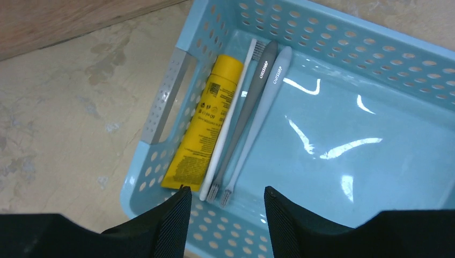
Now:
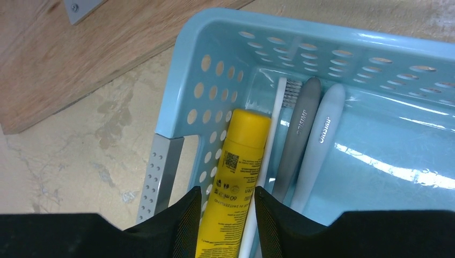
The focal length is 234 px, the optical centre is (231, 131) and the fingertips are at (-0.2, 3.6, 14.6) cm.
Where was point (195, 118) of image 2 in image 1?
[200, 46]
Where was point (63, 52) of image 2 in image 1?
out of view
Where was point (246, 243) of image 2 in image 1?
[216, 155]
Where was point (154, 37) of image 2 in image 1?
out of view
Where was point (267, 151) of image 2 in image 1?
[238, 87]
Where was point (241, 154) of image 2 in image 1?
[222, 84]
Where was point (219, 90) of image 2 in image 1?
[214, 34]
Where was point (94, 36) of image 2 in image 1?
out of view
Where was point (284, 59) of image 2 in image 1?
[258, 22]
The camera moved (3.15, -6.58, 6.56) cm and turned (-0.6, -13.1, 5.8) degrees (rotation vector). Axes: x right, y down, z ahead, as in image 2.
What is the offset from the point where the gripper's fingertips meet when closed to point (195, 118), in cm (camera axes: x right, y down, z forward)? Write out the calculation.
Match in image 1: (200, 46)
Lens distortion: small
With the camera's turn undone = (200, 46) rotated by (0.6, 13.1, -5.8) degrees = (245, 45)
Shift in y = 45 - 118 = -73 px
Pixels from centre = 45 - 131 = -86 px
Depth = (focal length · move down - pixels from centre · move ahead) / shift = (234 · (-6.58) - (-86) · 6.56) / (-73) = (-1539.72 - (-564.16)) / (-73) = -975.56 / (-73) = 13.4 cm
Right of the camera = (x - centre x) · depth / focal length = (195 - 231) · 13.4 / 234 = -2.1 cm
Down from the camera = (y - centre y) · depth / focal length = (118 - 131) · 13.4 / 234 = -0.7 cm
From the fingertips = (right, down, depth) - fingertips = (-2.1, -0.7, 13.4) - (-0.2, 3.6, 14.6) = (-1.9, -4.3, -1.2) cm
Is that point where the fingertips would close? no
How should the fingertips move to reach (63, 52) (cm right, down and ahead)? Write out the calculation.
Match in image 1: out of view, so can't triangulate
Depth by eye ≈ 24.5 cm
Right of the camera ≈ -17.9 cm
Down from the camera ≈ -8.4 cm
From the fingertips = (right, down, depth) - fingertips = (-17.9, -8.4, 24.5) - (-0.2, 3.6, 14.6) = (-17.7, -12.0, 9.9) cm
Is that point where the fingertips would close? no
